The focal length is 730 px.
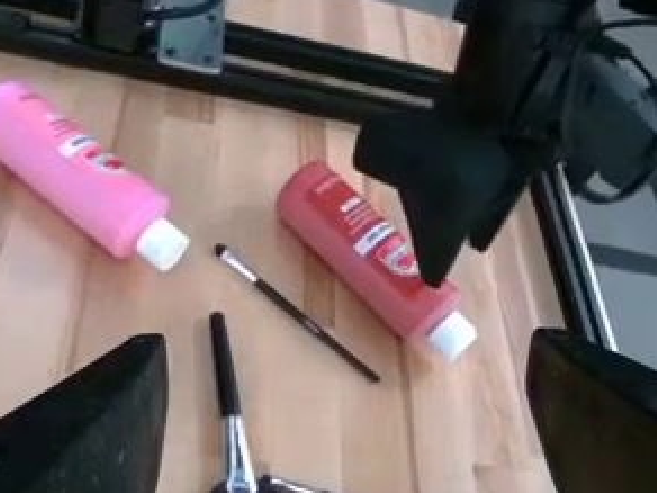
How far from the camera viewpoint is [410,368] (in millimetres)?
494

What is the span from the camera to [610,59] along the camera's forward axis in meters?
0.356

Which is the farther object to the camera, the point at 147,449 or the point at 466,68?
the point at 466,68

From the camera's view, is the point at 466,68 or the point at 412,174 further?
the point at 466,68

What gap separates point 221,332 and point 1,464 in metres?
0.391

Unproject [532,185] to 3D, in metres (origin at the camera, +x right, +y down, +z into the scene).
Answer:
(0.174, -0.052, 0.641)

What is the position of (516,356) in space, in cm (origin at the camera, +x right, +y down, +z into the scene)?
(13.3, 7.8, 52.9)

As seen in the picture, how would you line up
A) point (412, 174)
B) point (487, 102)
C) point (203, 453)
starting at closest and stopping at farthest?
point (412, 174), point (487, 102), point (203, 453)

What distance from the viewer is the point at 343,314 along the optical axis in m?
0.502

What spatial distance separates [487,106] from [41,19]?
381 mm

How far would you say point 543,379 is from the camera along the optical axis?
11.4 cm

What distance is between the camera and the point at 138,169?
518 millimetres

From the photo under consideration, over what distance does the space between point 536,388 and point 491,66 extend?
26.1 centimetres

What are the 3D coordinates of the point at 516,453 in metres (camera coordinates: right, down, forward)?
(0.121, 0.134, 0.481)

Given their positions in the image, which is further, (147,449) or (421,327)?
(421,327)

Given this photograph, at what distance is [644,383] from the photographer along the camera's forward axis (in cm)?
9.0

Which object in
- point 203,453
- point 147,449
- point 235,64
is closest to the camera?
point 147,449

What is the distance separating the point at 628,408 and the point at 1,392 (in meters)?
0.383

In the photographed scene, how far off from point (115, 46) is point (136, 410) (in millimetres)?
510

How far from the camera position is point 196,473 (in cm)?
40.7

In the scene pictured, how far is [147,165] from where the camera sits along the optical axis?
52.5cm

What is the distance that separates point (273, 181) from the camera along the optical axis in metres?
0.554

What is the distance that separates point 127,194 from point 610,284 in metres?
1.664
